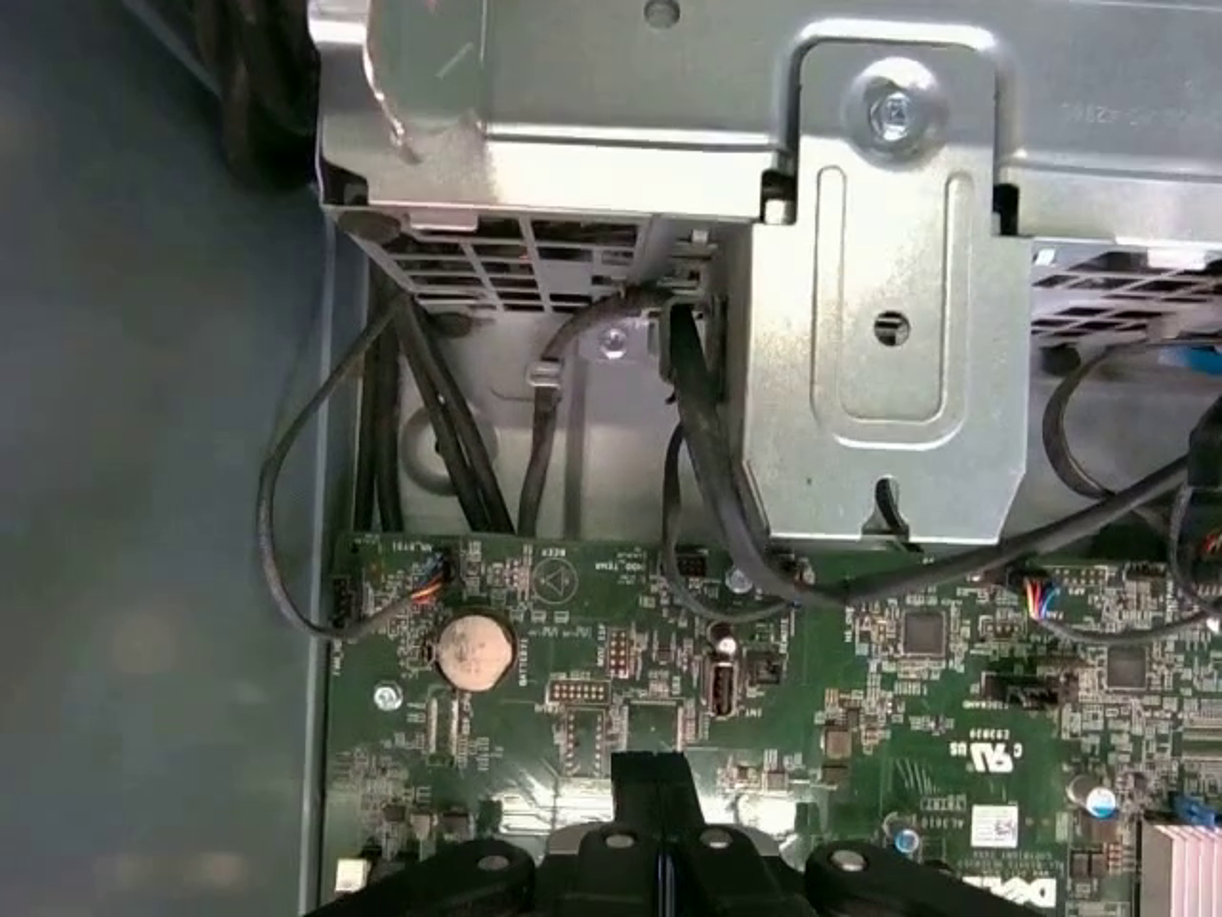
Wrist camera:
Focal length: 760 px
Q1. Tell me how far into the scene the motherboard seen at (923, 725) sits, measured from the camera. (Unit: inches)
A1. 8.2 in

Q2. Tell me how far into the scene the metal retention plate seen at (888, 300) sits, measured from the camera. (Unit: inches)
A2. 5.0 in

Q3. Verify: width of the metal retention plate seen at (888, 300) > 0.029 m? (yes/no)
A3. Yes

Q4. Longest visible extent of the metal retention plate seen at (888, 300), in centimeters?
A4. 7.3 cm

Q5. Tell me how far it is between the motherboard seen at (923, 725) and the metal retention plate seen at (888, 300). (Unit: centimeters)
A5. 13.5 cm

